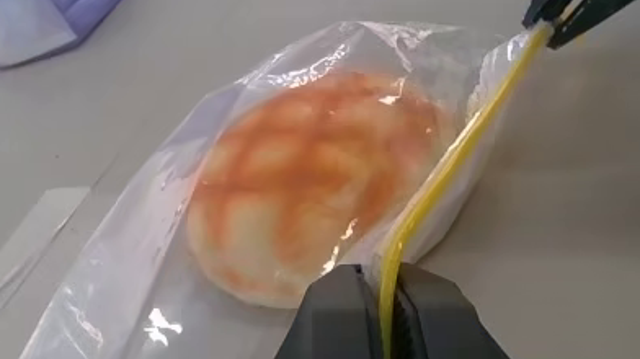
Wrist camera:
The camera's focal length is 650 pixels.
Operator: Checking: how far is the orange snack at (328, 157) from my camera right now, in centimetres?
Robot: About 18.9 centimetres
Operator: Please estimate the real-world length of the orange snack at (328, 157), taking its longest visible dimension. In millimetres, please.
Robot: About 92 millimetres
